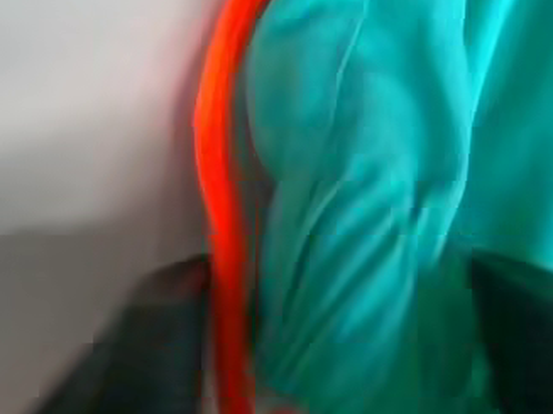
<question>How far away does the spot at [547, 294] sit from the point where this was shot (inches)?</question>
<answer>3 inches.</answer>
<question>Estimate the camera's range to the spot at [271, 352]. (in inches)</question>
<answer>Maybe 3 inches.</answer>
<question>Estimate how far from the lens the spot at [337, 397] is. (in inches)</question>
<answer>I'd estimate 3 inches.</answer>
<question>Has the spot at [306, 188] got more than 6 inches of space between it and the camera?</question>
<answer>no</answer>
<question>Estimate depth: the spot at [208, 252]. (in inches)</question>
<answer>It's roughly 4 inches from the lens.</answer>
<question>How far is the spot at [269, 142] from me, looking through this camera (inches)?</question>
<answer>I'd say 4 inches.</answer>
